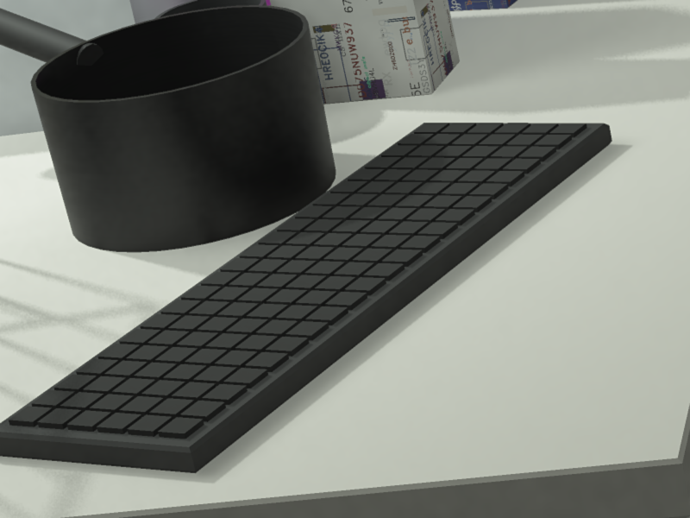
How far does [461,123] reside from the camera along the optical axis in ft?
5.83

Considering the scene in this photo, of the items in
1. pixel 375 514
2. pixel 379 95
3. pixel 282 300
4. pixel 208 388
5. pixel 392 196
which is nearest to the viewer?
pixel 375 514

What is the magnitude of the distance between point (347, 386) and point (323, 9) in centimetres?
48.1

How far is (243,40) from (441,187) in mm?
221

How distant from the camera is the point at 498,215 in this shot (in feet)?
5.36

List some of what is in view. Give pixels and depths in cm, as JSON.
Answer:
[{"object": "keyboard", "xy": [297, 298], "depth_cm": 155.9}]

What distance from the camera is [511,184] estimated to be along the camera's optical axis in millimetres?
1662

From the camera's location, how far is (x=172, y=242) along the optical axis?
172.1cm

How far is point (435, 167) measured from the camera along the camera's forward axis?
1.71 m

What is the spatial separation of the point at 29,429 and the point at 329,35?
514 mm

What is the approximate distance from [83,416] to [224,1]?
0.54 meters

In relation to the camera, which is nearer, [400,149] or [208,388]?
[208,388]

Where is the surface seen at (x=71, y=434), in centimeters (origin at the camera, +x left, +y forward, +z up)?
(13.5, 145.4, -8.6)

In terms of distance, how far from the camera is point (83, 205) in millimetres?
1743

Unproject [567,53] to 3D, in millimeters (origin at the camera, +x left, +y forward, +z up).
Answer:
(-145, 1925, 134)

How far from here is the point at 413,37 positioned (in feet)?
6.20

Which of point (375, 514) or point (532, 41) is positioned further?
point (532, 41)

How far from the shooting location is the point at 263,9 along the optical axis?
181.7 cm
